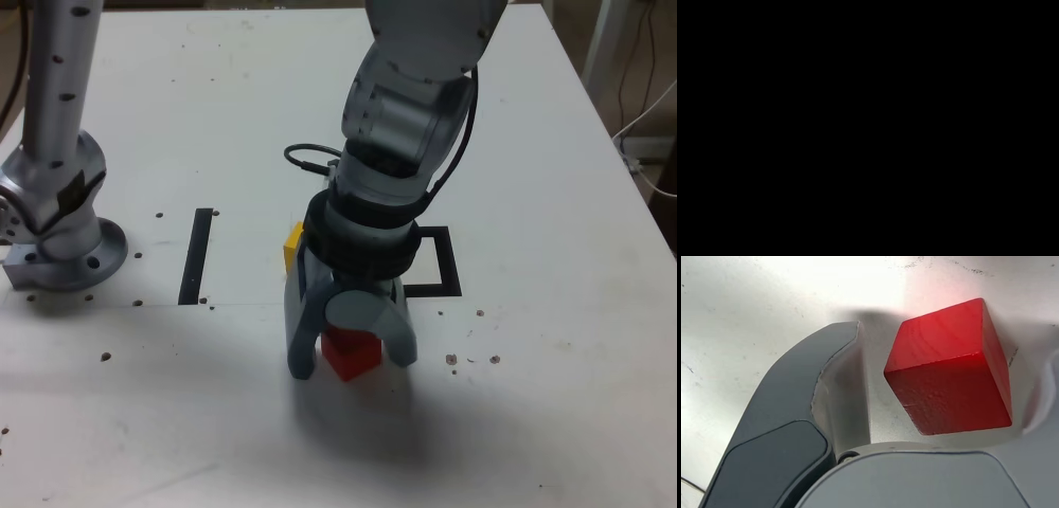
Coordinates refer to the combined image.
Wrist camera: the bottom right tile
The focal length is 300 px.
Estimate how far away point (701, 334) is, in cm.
20.5
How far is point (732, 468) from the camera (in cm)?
6.7
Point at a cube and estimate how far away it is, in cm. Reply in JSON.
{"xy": [951, 368], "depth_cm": 10.7}
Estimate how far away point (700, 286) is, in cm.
17.7
